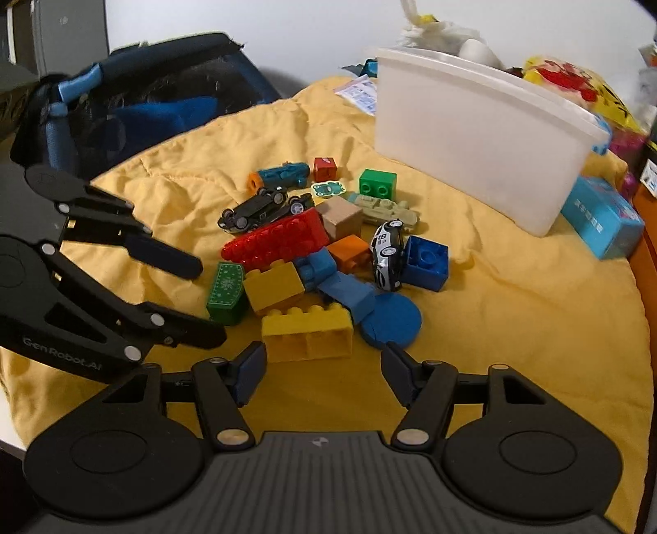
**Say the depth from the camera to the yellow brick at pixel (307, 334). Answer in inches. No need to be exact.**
6in.

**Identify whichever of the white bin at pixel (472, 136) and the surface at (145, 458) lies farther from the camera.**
The white bin at pixel (472, 136).

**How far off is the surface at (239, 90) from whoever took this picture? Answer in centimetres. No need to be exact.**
77cm.

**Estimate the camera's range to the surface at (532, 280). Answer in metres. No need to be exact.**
0.22m.

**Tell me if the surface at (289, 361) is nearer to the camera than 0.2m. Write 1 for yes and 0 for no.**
1

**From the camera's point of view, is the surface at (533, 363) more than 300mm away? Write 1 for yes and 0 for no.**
0

